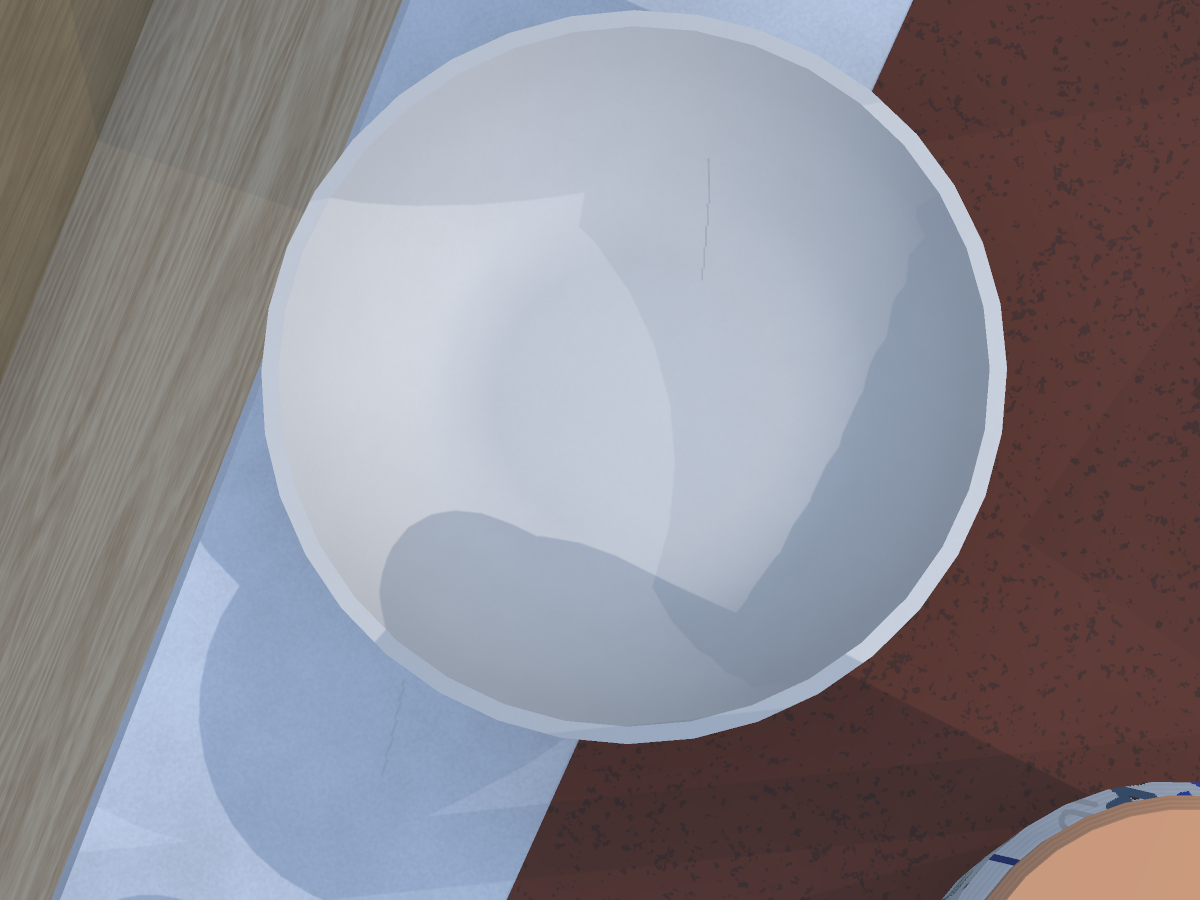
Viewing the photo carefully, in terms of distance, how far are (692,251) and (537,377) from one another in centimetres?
3.7

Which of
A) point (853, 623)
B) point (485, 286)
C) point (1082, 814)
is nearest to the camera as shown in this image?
point (1082, 814)

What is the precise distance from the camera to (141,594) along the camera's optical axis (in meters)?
1.405

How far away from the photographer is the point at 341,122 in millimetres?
1435

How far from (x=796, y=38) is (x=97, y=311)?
888 millimetres

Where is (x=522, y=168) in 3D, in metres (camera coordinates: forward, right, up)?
(0.569, -0.014, 0.052)

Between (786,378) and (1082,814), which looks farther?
(786,378)

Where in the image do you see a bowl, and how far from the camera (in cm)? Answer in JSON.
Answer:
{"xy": [634, 377], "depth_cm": 56.9}

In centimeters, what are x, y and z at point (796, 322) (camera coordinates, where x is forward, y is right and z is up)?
(56.9, 3.6, 2.4)

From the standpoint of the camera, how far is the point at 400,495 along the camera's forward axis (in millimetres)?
560

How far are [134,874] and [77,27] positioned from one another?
2.797 feet

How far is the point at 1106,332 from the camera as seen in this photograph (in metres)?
0.568

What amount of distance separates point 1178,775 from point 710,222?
0.434ft

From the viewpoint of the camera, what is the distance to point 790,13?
1.913ft

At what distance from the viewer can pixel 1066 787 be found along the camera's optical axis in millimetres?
555

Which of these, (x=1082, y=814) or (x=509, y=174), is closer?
(x=1082, y=814)

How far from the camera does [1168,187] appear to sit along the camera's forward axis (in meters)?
0.572

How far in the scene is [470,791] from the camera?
563mm
